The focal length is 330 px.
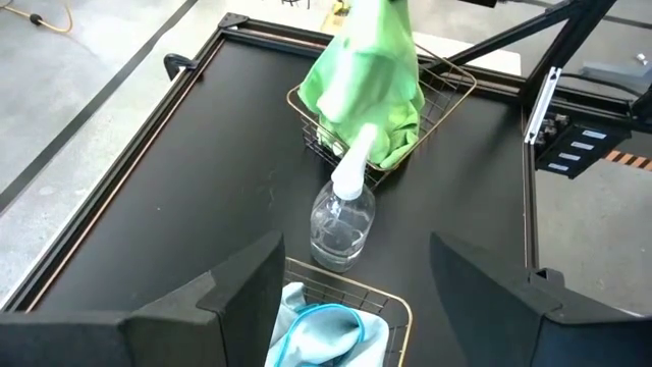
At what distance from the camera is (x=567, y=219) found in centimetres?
158.4

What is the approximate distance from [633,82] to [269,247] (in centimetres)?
281.2

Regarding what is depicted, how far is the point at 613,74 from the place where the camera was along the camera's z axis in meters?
2.04

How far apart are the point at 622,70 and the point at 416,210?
235.9cm

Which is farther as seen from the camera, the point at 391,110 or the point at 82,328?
the point at 391,110

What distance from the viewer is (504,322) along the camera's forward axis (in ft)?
0.22

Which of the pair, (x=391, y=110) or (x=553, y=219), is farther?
(x=553, y=219)

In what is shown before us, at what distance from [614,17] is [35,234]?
12.899 feet

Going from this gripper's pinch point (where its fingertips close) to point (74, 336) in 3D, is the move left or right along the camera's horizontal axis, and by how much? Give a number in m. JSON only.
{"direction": "left", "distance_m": 0.038}

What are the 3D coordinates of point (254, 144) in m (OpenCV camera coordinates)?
(-0.148, -0.084, 0.654)

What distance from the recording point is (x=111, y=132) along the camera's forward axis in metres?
1.74

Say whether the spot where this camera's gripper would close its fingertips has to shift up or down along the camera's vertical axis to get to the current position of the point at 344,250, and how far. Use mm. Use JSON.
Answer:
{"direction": "down", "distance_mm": 67}

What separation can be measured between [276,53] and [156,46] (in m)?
1.78

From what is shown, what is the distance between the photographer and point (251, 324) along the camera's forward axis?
0.07 m

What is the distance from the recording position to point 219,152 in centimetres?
64.3

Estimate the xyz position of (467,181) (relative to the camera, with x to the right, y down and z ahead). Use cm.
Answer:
(26.3, -0.9, 62.7)

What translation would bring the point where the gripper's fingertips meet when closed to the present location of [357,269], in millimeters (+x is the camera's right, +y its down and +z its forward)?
(35, 114, 423)

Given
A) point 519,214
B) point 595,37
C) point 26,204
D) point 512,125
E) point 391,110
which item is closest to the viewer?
point 391,110

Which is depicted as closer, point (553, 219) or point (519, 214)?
point (519, 214)

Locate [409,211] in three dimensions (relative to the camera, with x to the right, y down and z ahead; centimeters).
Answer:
(14.3, 4.4, 59.0)

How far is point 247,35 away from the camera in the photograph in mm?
802

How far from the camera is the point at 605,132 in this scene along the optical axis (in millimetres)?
722

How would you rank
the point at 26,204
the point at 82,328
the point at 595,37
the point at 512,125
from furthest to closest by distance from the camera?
the point at 595,37
the point at 26,204
the point at 512,125
the point at 82,328

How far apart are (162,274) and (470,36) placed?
2428 mm

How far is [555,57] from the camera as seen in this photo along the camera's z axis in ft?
2.07

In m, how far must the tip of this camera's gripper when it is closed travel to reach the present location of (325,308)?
0.30

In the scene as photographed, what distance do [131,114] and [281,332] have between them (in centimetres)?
185.1
